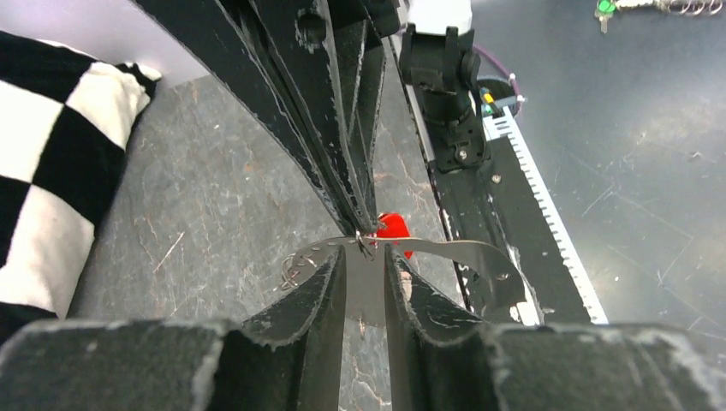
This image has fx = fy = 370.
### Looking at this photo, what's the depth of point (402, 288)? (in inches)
~3.9 inches

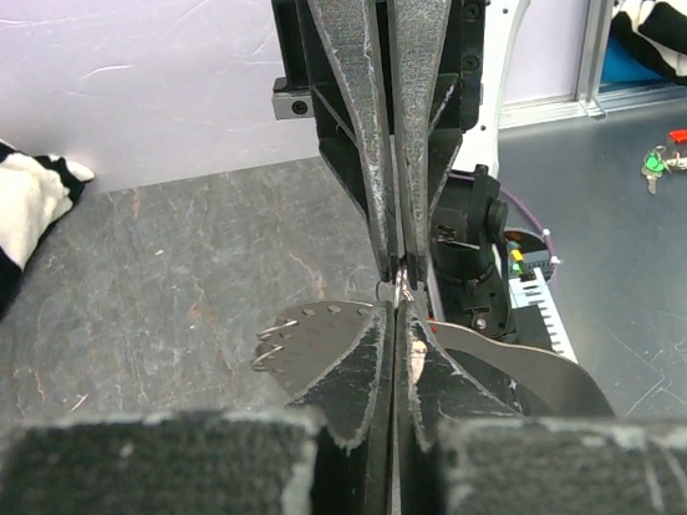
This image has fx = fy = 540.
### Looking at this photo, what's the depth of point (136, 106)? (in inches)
~30.7 inches

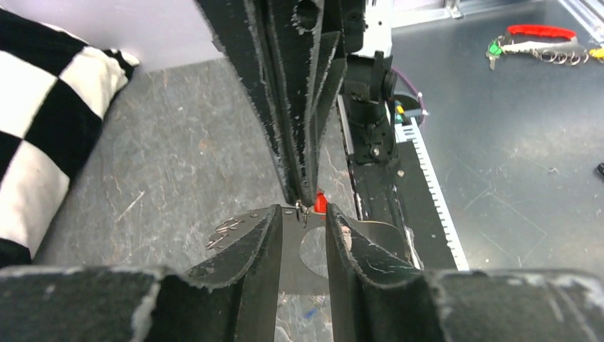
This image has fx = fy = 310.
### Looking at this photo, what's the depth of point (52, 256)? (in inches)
~20.0 inches

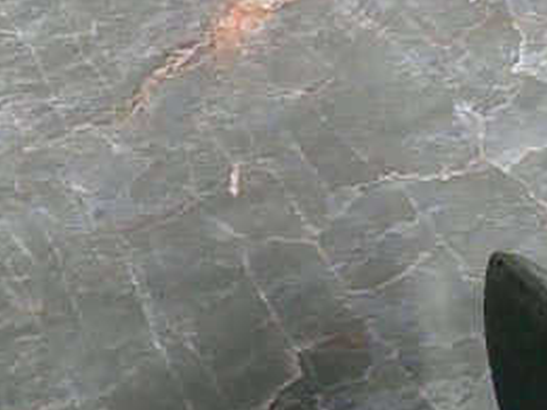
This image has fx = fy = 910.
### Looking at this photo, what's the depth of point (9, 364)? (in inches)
~6.4 inches

